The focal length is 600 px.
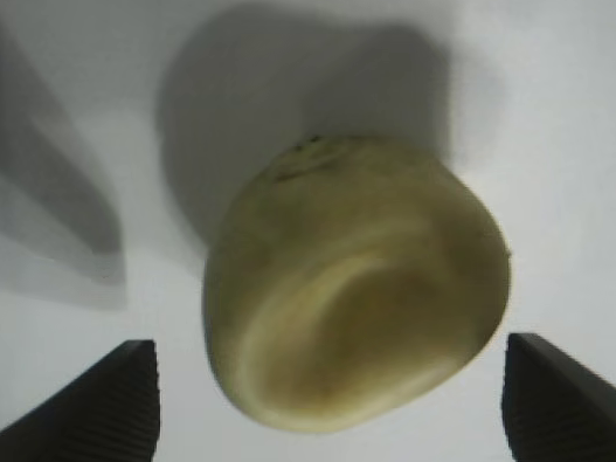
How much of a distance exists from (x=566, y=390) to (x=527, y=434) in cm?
1.9

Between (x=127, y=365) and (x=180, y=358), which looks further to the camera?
(x=180, y=358)

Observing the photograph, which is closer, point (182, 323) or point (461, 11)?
point (461, 11)

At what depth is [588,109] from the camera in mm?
149

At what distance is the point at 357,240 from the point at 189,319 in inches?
3.11

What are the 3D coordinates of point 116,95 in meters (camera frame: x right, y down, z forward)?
(-0.042, -0.030, 0.133)

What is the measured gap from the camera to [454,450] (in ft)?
0.70

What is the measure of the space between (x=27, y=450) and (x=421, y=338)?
6.8 centimetres

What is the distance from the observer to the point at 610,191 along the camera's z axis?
0.16 m

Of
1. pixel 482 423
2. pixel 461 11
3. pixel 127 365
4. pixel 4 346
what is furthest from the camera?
pixel 482 423

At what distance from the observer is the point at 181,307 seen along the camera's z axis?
16.6 cm

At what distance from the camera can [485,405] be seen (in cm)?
20.4

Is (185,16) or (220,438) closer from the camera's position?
(185,16)

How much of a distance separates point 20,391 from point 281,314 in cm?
10.8

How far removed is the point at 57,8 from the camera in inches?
4.87

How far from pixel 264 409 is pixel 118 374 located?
0.03 metres

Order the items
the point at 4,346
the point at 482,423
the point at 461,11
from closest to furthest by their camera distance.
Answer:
1. the point at 461,11
2. the point at 4,346
3. the point at 482,423

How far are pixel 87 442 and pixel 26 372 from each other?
9.5cm

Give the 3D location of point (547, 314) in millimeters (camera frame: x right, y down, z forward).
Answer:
(74, 26, 185)

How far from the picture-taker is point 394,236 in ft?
0.34

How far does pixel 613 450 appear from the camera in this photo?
8.1 centimetres

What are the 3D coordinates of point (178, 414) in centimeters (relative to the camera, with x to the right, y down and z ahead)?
(-4.0, 5.7, 18.7)

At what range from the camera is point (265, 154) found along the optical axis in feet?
0.47
